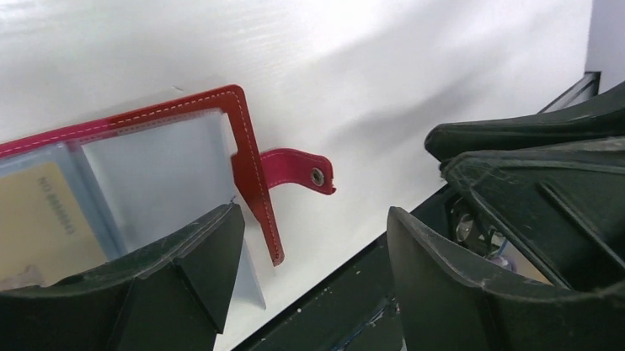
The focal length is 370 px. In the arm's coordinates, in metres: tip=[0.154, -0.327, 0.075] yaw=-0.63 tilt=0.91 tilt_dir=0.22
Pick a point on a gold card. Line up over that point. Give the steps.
Gold card: pixel (30, 245)
Spot straight below the gripper: (265, 190)
Offset right in the image: about -0.092 m
Offset up in the image: about -0.009 m
Image right, in the arm's axes = (cos(yaw), sin(yaw)) = (cos(-0.63), sin(-0.63)) = (0.808, -0.589)
Image up, in the arm's axes = (-sin(yaw), cos(yaw)) = (0.589, 0.808)
Move = offset right * image right + offset up * image up = -0.092 * (0.808, -0.589) + (-0.009) * (0.589, 0.808) = (-0.080, 0.047) m
Target = tip + move = (0.154, -0.327) + (-0.080, 0.047) = (0.074, -0.280) m
Distance to move = sqrt((-0.080)^2 + 0.047^2) = 0.093 m
Lined up before the move (within 0.02 m)? 0.093 >= 0.02, so no
